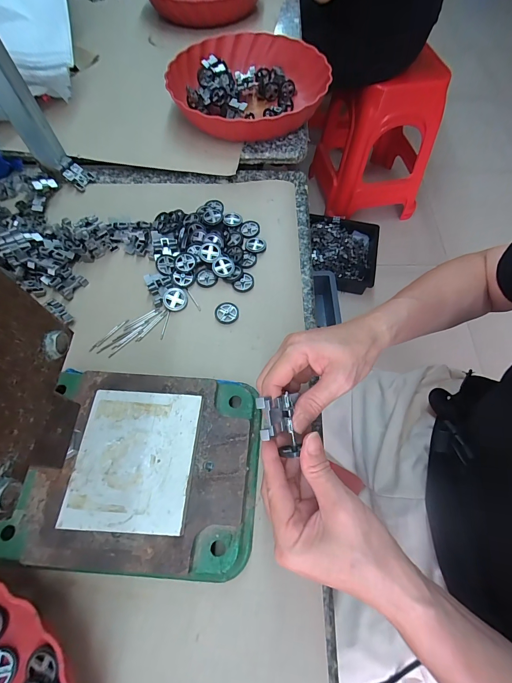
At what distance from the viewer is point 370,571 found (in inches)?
7.63

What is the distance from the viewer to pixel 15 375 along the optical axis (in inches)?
4.64

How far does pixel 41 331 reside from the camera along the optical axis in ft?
0.427

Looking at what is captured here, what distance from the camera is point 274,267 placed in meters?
0.403

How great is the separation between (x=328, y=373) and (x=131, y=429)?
0.562 ft

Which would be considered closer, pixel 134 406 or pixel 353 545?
pixel 353 545

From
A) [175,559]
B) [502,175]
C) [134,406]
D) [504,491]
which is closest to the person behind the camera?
[175,559]

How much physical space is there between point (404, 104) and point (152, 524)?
126.6 cm

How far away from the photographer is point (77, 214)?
1.552 ft

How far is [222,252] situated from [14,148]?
1.242 feet

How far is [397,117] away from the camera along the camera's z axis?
99.8 cm

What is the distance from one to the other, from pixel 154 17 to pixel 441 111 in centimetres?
92.2

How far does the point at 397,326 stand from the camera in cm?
28.1

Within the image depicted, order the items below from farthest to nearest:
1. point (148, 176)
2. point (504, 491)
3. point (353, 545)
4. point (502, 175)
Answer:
1. point (502, 175)
2. point (148, 176)
3. point (504, 491)
4. point (353, 545)

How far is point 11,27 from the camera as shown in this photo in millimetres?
477

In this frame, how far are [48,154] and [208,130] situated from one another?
0.729 ft

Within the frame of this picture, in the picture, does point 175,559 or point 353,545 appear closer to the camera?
point 353,545

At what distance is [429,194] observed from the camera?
136.4 cm

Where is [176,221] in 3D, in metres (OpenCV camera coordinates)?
(-0.102, -0.156, 0.422)

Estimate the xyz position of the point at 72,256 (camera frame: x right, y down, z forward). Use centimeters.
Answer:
(-22.7, -10.5, 40.9)

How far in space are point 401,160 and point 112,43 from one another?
4.088ft

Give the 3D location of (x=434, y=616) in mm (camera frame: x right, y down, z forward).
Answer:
(112, 172, 193)

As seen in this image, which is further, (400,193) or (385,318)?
(400,193)
